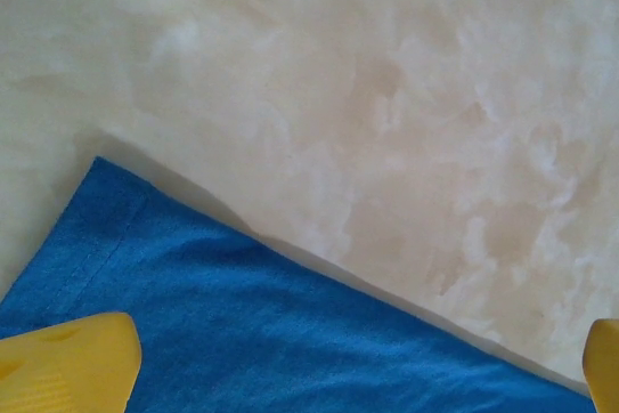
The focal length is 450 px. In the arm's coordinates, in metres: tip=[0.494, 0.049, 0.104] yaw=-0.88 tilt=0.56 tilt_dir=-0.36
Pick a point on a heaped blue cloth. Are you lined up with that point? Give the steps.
Heaped blue cloth: pixel (265, 351)
Spot straight below the gripper: (251, 229)
Error right in the image ~ 0.003 m
Error up in the image ~ -0.052 m
Image right, in the arm's axes = (cos(yaw), sin(yaw)) = (cos(-0.88), sin(-0.88)) = (0.637, -0.771)
Image up, in the arm's axes = (-sin(yaw), cos(yaw)) = (0.771, 0.637)
Move = error right * image right + error up * image up = 0.003 * (0.637, -0.771) + (-0.052) * (0.771, 0.637) = (-0.038, -0.035) m
Target = tip + move = (0.494, 0.049) + (-0.038, -0.035) = (0.456, 0.014) m
Distance to move = sqrt((-0.038)**2 + (-0.035)**2) = 0.052 m
Lined up (within 0.02 m)? 0.052 >= 0.02, so no
